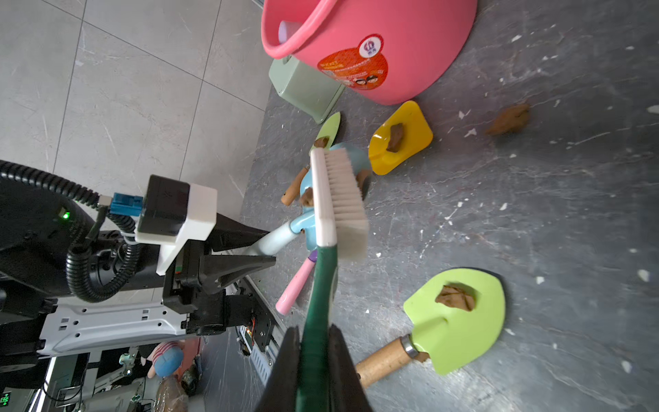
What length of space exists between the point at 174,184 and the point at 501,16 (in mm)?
350

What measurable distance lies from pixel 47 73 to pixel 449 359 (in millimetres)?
863

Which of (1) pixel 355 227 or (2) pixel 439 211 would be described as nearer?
(1) pixel 355 227

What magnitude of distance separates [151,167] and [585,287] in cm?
80.6

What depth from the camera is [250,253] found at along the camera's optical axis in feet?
0.850

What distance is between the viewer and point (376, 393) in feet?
0.916

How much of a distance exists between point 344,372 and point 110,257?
0.764ft

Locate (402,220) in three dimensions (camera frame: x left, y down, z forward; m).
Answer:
(-0.108, 0.016, 0.290)

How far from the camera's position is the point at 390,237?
300 millimetres

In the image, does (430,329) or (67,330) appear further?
(67,330)

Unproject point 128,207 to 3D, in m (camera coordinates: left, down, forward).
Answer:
(0.127, 0.001, 0.155)

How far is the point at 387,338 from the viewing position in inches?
11.04

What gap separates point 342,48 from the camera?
224 mm

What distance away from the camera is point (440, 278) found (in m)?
0.243

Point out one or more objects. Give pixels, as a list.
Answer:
- trowel blade (350,153)
- white-bristled brush (342,199)

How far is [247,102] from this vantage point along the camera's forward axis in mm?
734

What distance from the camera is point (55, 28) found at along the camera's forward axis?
1.624 feet

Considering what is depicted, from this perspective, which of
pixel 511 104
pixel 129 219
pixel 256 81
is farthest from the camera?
pixel 256 81
